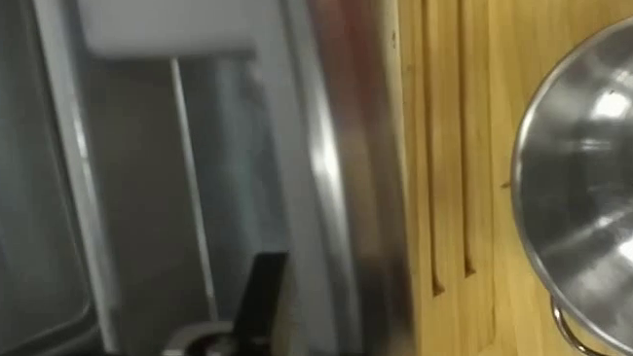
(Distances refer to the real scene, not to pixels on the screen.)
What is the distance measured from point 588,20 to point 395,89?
77mm

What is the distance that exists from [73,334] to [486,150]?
0.285 meters

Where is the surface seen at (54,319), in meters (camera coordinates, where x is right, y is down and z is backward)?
(-0.159, 0.087, -0.443)

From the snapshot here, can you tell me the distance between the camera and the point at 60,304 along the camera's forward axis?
1.460 feet

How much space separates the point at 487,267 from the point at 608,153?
8.8 cm

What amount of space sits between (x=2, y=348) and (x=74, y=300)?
1.87 inches

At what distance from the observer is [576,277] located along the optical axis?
0.245m

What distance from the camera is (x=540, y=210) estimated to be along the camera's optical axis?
0.251 metres

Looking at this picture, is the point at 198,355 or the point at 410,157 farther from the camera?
the point at 410,157

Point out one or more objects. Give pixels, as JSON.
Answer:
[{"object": "door handle", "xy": [321, 129]}]

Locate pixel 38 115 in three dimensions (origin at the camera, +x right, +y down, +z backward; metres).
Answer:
(-0.162, -0.037, -0.429)

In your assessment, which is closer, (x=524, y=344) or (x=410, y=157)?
(x=410, y=157)

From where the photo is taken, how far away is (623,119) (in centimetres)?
24.8

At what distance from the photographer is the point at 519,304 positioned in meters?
0.317

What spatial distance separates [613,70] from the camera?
0.780 feet

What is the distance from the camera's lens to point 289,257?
14.8 centimetres

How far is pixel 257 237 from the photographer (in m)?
0.358
